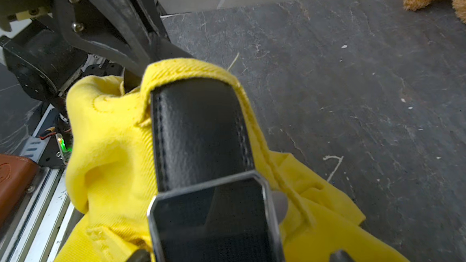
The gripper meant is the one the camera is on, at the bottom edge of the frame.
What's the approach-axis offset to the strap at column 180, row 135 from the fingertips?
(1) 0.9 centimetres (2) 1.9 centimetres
2
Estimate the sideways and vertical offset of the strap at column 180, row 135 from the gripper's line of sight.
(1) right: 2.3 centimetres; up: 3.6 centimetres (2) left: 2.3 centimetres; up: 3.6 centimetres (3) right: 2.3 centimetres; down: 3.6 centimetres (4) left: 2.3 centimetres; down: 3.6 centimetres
2
